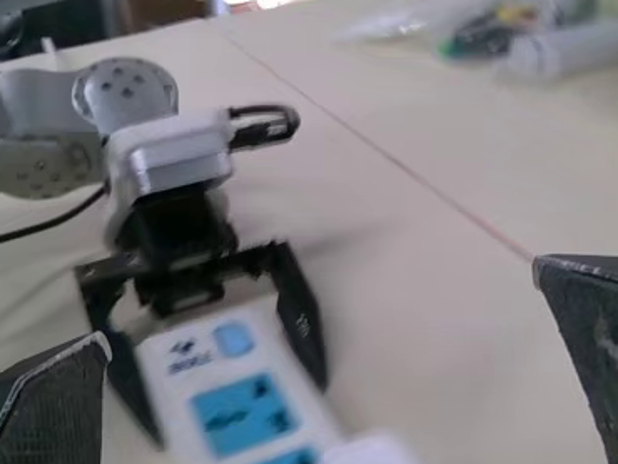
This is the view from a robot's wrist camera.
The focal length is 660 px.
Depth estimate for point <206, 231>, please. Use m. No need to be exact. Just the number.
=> 0.30
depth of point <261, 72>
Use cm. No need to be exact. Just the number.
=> 61
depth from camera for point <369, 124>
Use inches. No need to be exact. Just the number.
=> 19
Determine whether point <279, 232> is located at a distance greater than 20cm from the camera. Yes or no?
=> Yes.
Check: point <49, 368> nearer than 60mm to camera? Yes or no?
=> No.
